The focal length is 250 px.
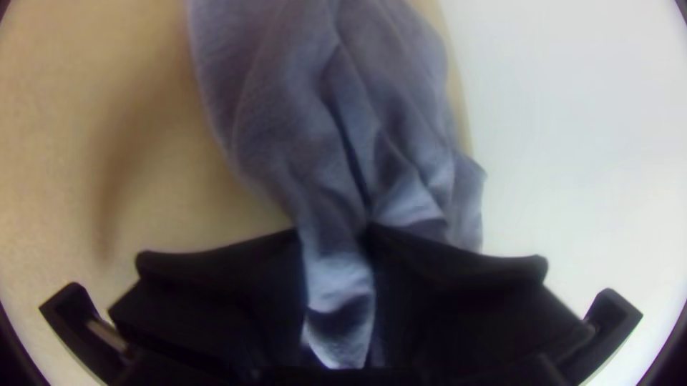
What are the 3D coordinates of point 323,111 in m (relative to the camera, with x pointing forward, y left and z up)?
(0.107, 0.009, 0.023)

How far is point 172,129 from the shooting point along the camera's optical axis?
0.07m

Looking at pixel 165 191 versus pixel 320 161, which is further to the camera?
pixel 320 161

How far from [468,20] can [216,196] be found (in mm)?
479

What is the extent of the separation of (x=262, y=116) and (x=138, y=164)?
0.170 ft

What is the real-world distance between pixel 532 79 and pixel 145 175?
0.47 meters

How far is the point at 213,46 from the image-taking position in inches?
3.19

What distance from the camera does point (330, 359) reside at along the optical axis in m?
0.10

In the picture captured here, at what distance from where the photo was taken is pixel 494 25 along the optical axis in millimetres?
324

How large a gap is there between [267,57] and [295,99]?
22 millimetres

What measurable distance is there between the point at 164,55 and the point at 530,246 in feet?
1.67

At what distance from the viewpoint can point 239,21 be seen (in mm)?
86

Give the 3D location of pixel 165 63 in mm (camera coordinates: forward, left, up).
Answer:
(69, 67, 38)

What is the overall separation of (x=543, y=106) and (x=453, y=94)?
0.637 feet

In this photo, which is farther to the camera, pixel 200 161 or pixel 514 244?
pixel 514 244

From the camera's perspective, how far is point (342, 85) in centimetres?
11.6

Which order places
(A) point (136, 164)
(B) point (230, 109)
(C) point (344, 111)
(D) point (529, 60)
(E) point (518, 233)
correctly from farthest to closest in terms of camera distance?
(E) point (518, 233) > (D) point (529, 60) > (C) point (344, 111) > (B) point (230, 109) > (A) point (136, 164)

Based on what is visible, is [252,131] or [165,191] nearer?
[165,191]

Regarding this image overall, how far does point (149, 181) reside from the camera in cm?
6.5

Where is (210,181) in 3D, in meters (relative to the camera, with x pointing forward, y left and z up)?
(0.082, 0.050, -0.007)

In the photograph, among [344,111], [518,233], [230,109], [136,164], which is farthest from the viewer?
[518,233]

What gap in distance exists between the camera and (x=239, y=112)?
0.09m

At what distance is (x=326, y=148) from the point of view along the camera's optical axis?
104mm
